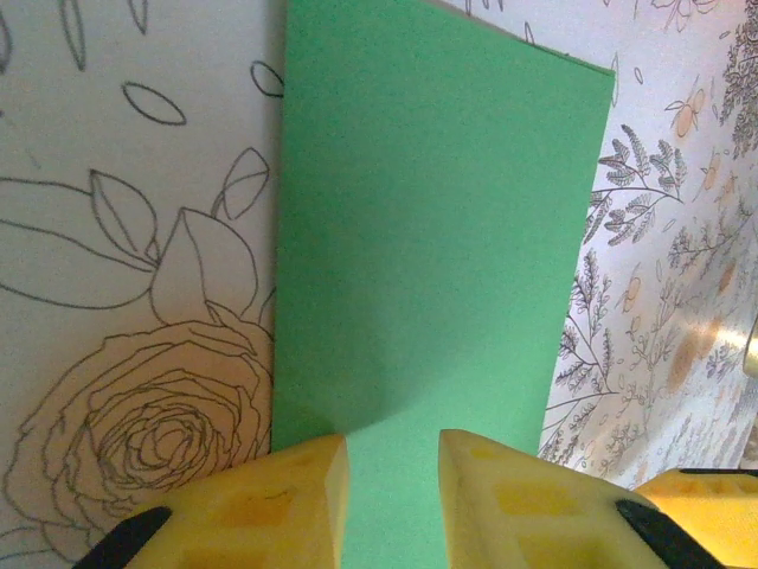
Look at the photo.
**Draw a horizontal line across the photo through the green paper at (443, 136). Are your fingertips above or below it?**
Below

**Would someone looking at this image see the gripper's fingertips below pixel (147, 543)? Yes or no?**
No

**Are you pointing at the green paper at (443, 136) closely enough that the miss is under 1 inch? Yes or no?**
No

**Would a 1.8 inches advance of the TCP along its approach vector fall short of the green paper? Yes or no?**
No

